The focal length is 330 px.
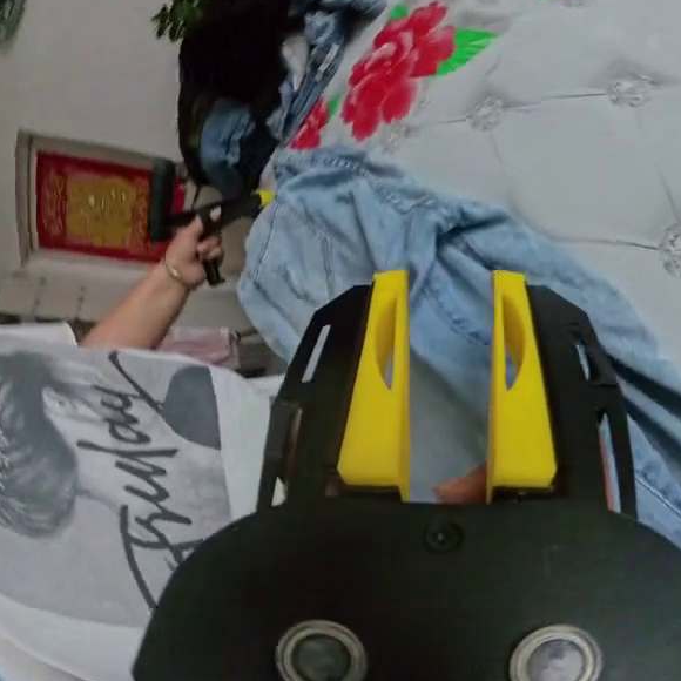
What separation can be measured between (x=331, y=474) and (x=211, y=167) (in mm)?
774

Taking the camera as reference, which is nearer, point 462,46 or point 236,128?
point 462,46

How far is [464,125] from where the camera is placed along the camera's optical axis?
0.21m

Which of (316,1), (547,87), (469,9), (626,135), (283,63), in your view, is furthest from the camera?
(283,63)

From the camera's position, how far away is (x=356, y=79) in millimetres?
348

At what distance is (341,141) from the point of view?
1.204ft

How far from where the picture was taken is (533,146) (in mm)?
169

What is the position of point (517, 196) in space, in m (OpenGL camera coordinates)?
(0.116, 0.095, -0.185)

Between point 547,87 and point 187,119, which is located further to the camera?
point 187,119

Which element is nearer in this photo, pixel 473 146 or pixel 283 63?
pixel 473 146

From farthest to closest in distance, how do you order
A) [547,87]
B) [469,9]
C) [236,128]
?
[236,128], [469,9], [547,87]

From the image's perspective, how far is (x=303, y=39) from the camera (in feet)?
1.35

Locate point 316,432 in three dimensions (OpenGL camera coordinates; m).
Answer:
(-0.006, -0.021, -0.075)

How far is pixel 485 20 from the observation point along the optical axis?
0.608 ft

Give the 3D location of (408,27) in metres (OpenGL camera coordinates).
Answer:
(0.057, 0.363, -0.269)

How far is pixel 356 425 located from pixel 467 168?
0.741ft

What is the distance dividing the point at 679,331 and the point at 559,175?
12.1 centimetres

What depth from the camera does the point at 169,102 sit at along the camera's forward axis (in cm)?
127.8

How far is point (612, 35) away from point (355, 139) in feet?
0.95

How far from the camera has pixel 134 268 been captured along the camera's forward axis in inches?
84.51

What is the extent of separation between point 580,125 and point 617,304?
0.12m

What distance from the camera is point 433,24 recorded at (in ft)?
0.78

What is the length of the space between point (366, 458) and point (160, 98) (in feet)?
6.19
